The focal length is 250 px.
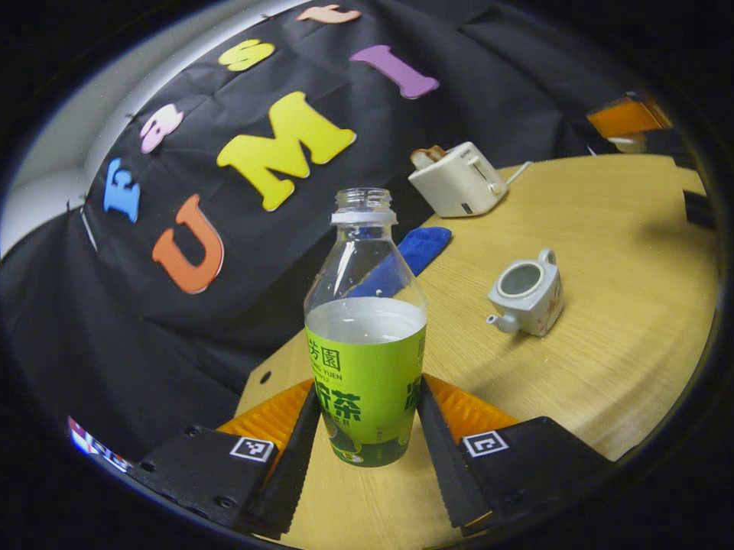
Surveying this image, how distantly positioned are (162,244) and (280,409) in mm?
844

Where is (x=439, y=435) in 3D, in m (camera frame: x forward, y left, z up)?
(0.074, -0.029, -0.072)

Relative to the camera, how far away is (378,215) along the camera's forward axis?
0.10 meters

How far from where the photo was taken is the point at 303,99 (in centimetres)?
51.5

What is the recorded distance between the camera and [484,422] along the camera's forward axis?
76 mm

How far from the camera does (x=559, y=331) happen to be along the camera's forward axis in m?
0.16

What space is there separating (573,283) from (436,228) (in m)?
0.35

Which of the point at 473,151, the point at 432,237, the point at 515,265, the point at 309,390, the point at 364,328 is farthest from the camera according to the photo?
the point at 432,237

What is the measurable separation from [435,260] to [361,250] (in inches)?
15.54

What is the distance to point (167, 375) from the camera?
0.55 meters

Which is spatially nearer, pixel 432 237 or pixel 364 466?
pixel 364 466

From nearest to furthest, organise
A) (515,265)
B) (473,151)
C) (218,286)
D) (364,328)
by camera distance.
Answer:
(364,328), (515,265), (473,151), (218,286)

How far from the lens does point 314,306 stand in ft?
0.32

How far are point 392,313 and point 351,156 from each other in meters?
0.61

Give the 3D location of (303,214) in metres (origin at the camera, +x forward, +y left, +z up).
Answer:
(0.606, 0.166, 0.181)

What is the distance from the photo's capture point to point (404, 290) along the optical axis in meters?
0.10

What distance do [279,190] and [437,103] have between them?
57.1 centimetres

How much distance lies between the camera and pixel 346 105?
0.53 meters

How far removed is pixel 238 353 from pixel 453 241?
772 millimetres

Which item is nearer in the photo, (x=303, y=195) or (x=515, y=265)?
(x=515, y=265)

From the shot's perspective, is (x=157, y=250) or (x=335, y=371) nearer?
(x=335, y=371)

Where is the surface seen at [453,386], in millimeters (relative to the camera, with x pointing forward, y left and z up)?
(115, -47, -69)

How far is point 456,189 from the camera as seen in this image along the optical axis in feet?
1.44
